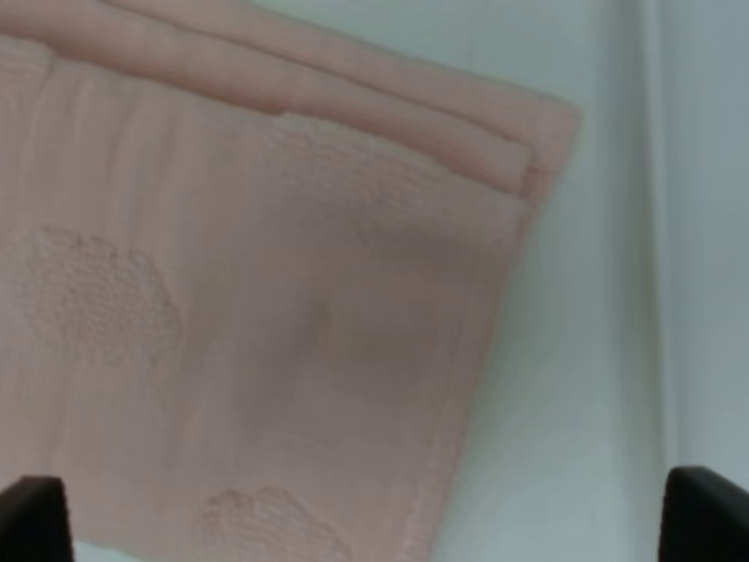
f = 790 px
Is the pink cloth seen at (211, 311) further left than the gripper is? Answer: Yes
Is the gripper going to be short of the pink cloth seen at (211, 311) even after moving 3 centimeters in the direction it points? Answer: Yes
